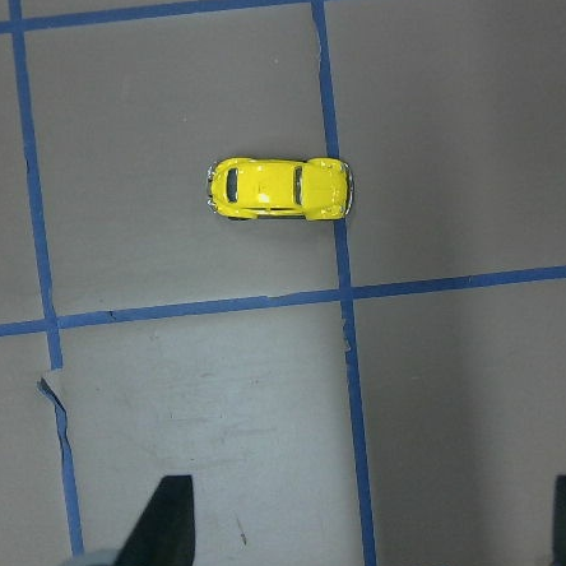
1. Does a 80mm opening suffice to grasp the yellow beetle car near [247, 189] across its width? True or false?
True
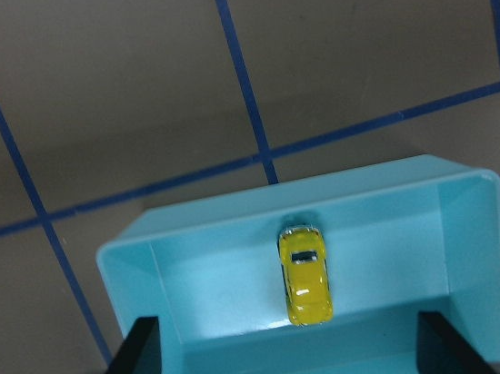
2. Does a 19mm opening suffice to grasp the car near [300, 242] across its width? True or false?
False
